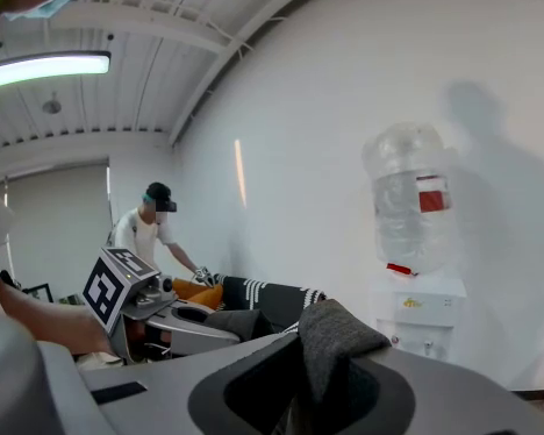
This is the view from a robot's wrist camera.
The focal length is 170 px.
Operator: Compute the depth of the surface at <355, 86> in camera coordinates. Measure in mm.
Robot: 742 millimeters
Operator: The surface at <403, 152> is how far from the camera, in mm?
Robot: 412 millimeters
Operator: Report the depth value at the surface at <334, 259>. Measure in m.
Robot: 0.897 meters
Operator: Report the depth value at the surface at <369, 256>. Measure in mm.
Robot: 747 millimeters
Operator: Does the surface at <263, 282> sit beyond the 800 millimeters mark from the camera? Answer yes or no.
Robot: yes
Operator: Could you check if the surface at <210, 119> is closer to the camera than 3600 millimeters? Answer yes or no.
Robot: yes
